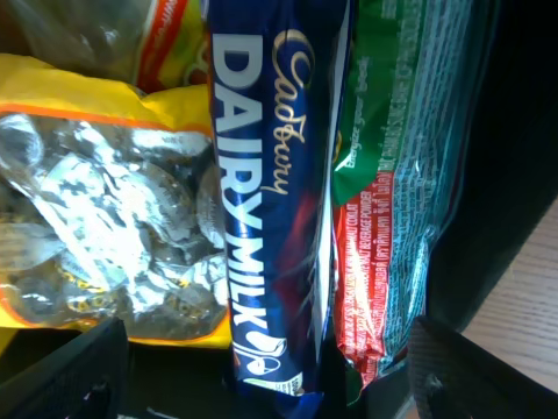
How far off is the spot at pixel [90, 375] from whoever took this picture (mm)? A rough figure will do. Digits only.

74

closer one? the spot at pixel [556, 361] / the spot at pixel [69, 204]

spot at pixel [69, 204]

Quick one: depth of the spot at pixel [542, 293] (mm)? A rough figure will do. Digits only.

195

